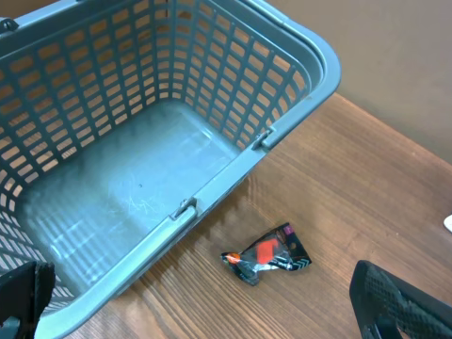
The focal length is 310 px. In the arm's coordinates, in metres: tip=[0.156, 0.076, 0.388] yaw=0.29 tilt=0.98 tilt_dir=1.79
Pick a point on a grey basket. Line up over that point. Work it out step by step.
Grey basket: pixel (311, 56)
Spot straight below the gripper: (169, 328)
Offset right in the picture: about 0.144 m
Offset up in the picture: about 0.274 m
Picture right, in the arm's axes = (cos(yaw), sin(yaw)) = (cos(0.29), sin(0.29)) = (0.958, 0.286)
Picture up, in the arm's axes = (-sin(yaw), cos(yaw)) = (-0.286, 0.958)
Move = offset right * picture right + offset up * picture up = 0.144 * (0.958, 0.286) + 0.274 * (-0.286, 0.958) = (0.060, 0.304) m
Goal = tip + move = (0.156, 0.076) + (0.060, 0.304) = (0.216, 0.380) m
Distance to move = sqrt(0.060^2 + 0.304^2) = 0.310 m
Lined up before the move (within 0.02 m)? 0.310 >= 0.02, so no
